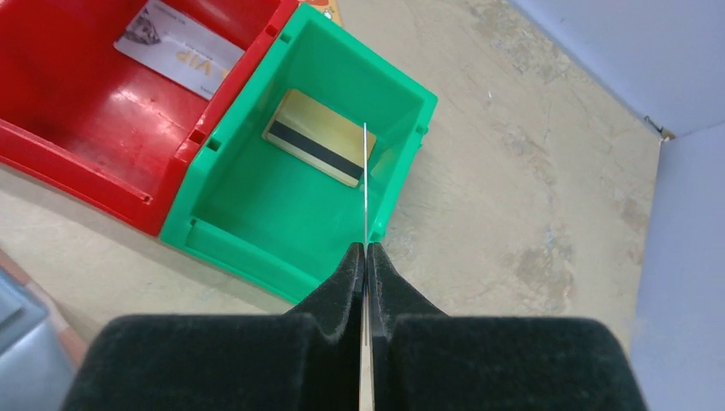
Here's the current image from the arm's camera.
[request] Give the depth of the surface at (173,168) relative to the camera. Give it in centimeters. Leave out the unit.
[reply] 20.5
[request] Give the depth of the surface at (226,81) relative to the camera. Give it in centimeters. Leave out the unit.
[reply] 22.1
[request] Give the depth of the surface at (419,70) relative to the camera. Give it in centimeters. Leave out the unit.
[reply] 38.5
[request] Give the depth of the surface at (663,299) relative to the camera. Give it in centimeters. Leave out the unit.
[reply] 44.1
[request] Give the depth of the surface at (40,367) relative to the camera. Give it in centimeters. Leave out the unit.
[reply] 22.1
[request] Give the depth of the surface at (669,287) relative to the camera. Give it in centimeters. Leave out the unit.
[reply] 44.4
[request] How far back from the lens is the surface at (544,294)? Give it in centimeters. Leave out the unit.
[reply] 38.9
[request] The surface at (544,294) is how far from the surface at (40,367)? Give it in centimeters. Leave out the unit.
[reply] 41.7
